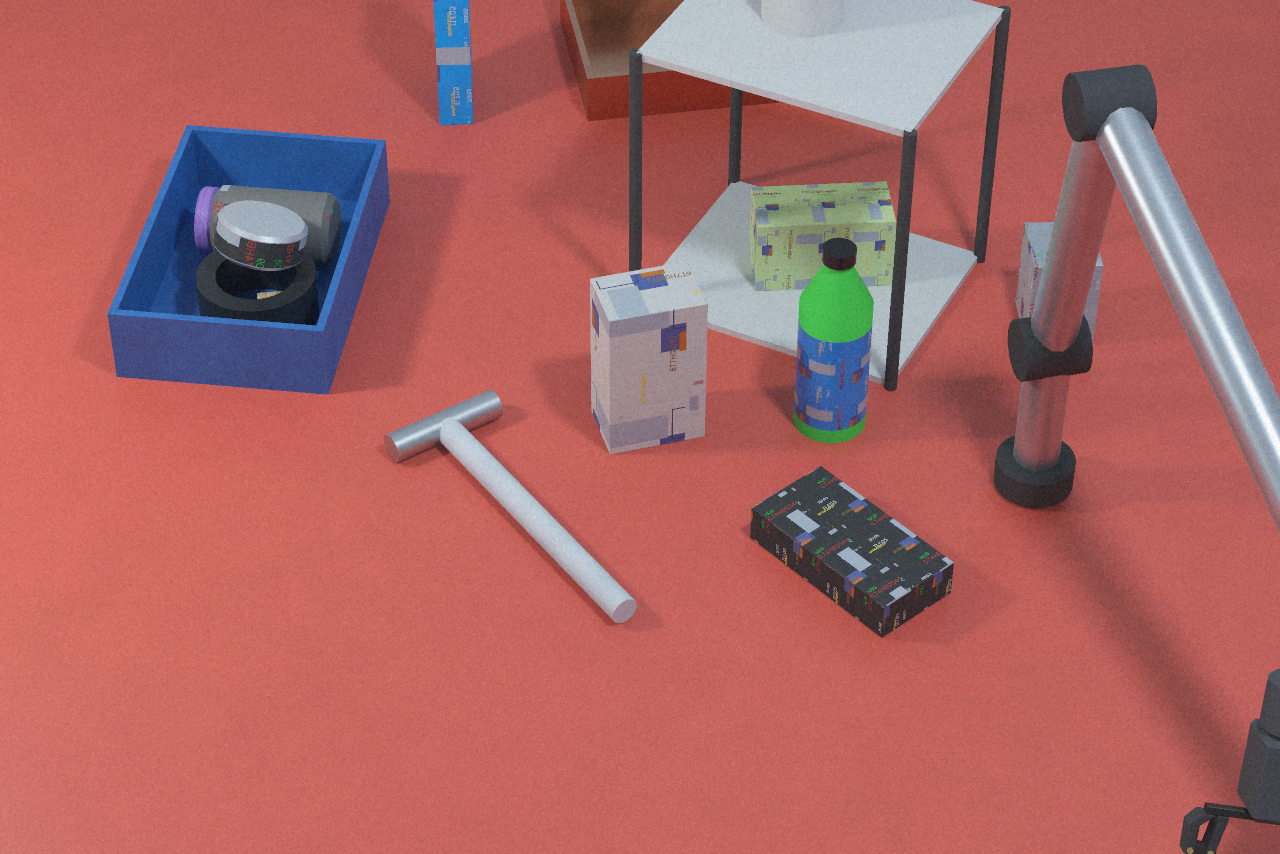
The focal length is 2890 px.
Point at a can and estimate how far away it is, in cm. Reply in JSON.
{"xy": [260, 235], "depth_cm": 266.8}
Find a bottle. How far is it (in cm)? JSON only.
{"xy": [833, 348], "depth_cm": 253.8}
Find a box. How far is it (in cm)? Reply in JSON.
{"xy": [814, 220], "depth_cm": 272.2}
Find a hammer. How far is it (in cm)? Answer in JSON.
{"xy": [509, 493], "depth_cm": 252.3}
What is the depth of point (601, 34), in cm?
310.6
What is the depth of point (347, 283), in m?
2.703
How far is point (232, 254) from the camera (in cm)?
267.8
